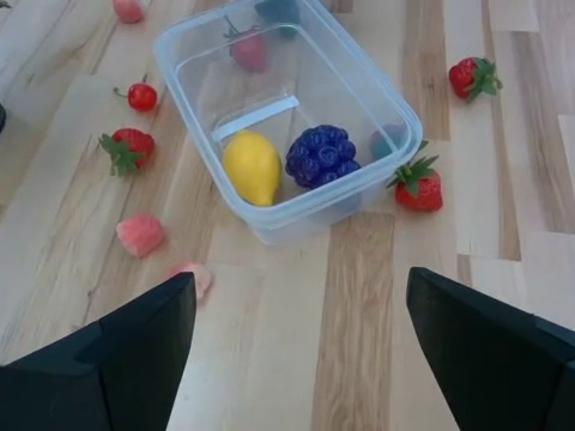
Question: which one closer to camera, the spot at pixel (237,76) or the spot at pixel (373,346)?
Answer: the spot at pixel (373,346)

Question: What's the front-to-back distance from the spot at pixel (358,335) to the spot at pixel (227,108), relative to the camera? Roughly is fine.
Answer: 3 inches

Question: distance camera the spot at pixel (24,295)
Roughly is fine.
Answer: 11 inches

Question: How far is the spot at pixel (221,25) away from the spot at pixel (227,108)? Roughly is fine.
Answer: 3 inches

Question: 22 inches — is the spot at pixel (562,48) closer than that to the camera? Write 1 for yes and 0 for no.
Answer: 1

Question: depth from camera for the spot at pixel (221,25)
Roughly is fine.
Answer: 11 inches

